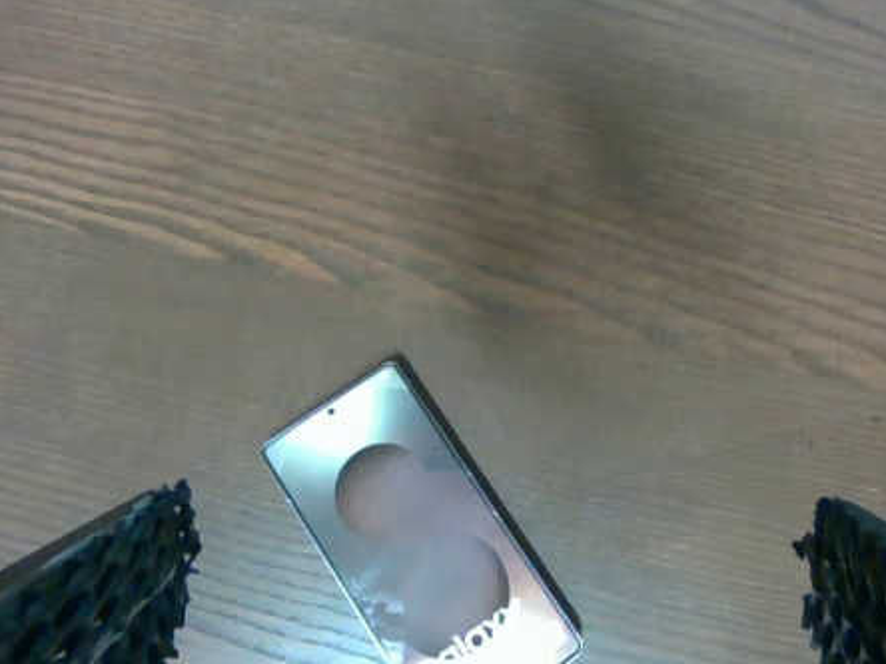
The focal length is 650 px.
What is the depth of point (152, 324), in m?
0.326
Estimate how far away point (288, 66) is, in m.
0.363
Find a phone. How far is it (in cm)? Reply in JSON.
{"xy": [443, 581], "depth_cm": 30.1}
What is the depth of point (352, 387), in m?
0.315
